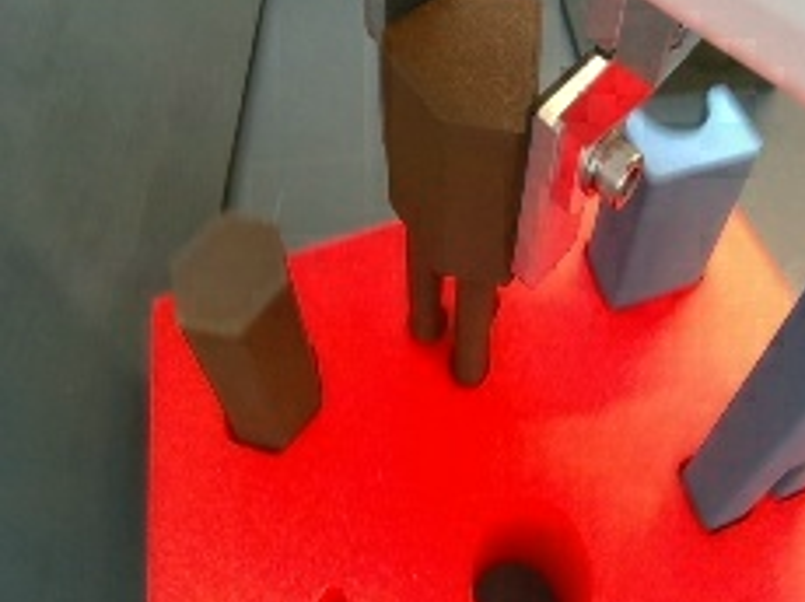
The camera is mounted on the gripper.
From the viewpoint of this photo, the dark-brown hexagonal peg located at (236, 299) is 14.3 centimeters away.
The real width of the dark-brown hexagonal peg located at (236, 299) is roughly 2.8 centimeters.
